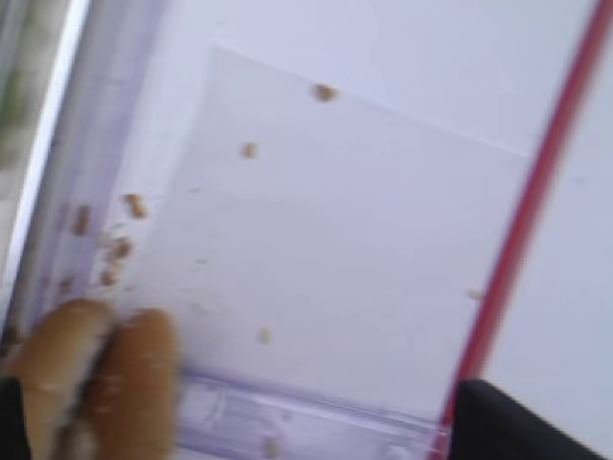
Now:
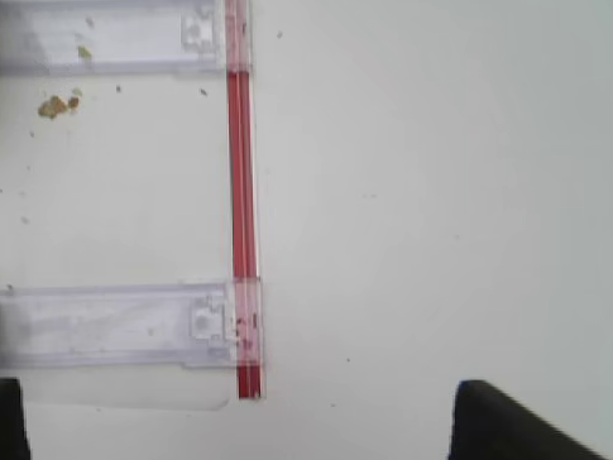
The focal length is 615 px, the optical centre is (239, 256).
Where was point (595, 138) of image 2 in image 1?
out of view
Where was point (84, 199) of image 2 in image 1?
out of view
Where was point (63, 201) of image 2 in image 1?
out of view
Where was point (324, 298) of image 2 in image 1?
out of view
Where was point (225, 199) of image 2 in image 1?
out of view
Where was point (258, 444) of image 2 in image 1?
out of view
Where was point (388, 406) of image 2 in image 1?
out of view
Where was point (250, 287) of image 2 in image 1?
out of view
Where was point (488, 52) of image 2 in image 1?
out of view
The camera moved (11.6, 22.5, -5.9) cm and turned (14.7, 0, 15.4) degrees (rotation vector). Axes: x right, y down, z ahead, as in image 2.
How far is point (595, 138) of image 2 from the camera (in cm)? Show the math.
Match in image 1: out of view, so can't triangulate
Estimated depth ≈ 28.5 cm
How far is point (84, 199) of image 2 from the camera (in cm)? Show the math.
Match in image 1: out of view, so can't triangulate
Estimated depth ≈ 28.1 cm
